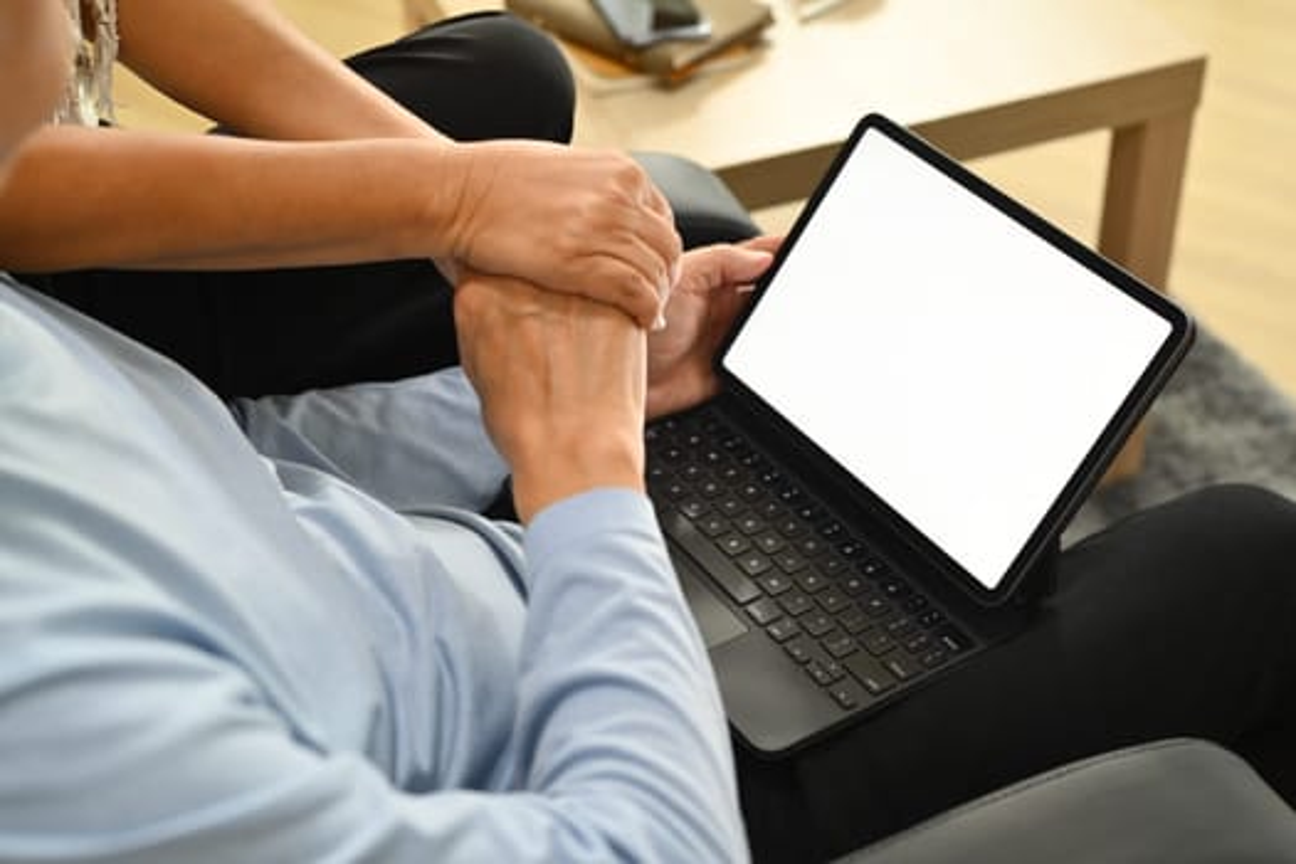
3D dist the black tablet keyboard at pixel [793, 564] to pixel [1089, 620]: 0.2 m
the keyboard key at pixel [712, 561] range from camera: 1.8 m
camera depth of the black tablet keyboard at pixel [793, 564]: 1.8 m
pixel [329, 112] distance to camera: 1.8 m
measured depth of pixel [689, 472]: 1.8 m
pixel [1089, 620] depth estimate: 1.7 m
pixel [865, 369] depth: 1.8 m
